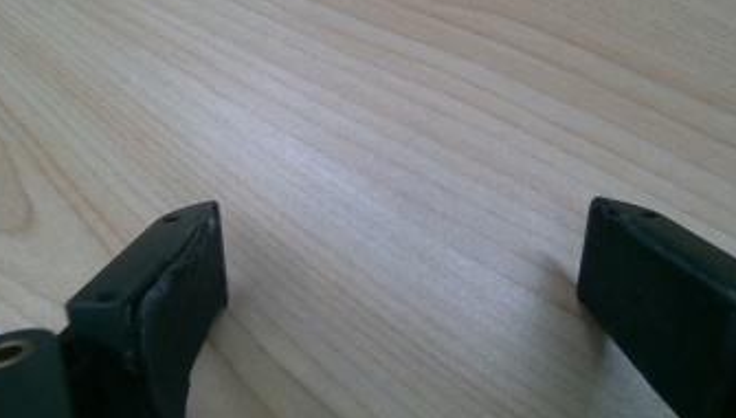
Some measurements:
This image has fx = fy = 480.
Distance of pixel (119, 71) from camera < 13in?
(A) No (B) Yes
B
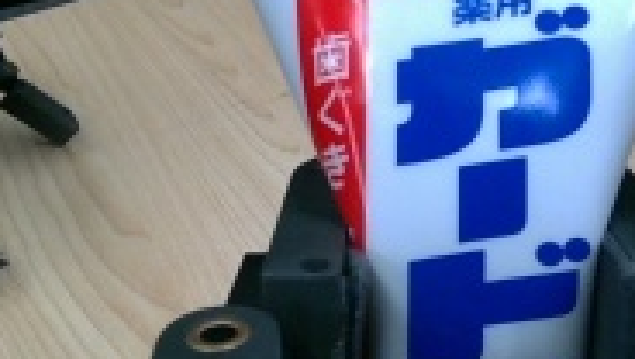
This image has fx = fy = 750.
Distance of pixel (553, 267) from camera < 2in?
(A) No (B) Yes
A
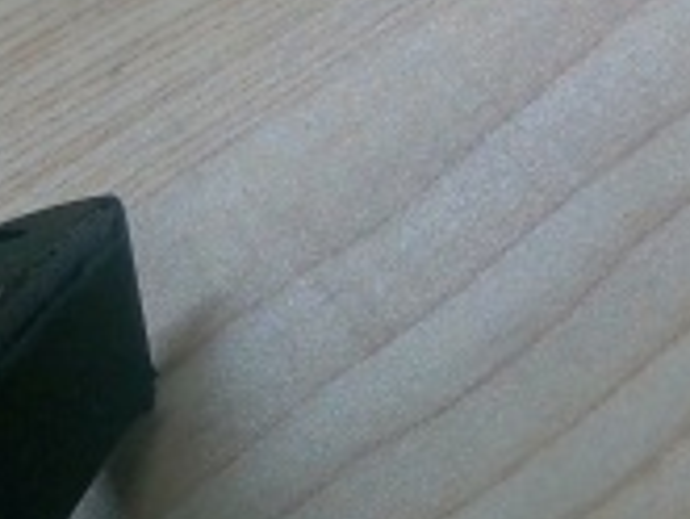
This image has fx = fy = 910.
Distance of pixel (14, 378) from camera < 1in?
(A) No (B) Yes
A
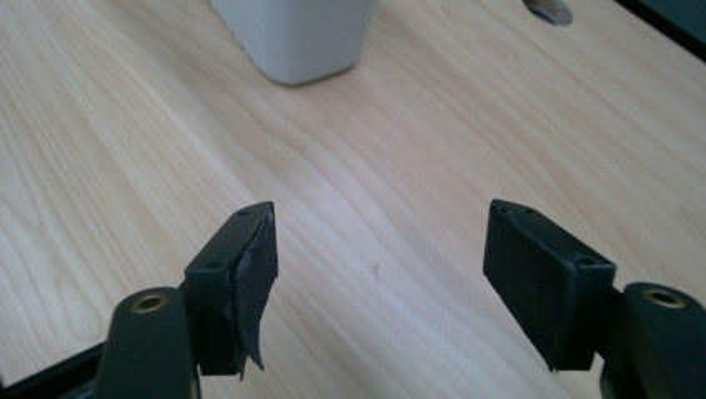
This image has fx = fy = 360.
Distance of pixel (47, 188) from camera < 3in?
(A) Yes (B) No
B
